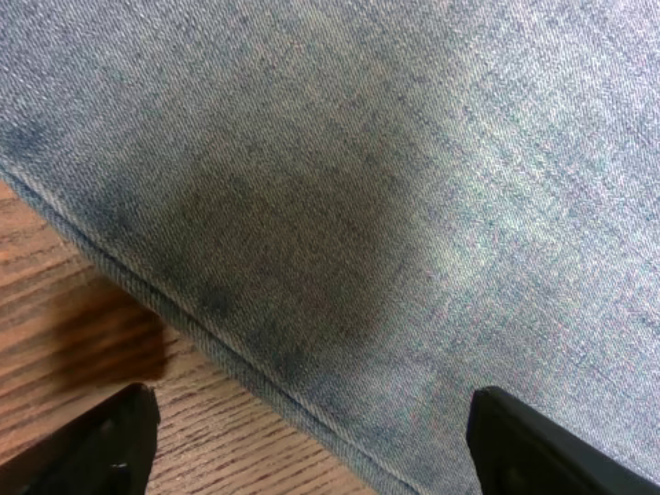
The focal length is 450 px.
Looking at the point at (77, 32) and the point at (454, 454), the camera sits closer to the point at (77, 32).
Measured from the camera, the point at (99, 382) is 10.2 cm away.
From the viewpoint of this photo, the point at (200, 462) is 11.2 cm away.
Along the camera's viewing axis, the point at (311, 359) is 11.3 cm out.
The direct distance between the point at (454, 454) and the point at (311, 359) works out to 5.5 cm.
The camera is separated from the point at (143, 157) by 9.4 cm.
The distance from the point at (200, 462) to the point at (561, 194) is 11.6 cm.
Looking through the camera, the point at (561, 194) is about 11.8 cm away.
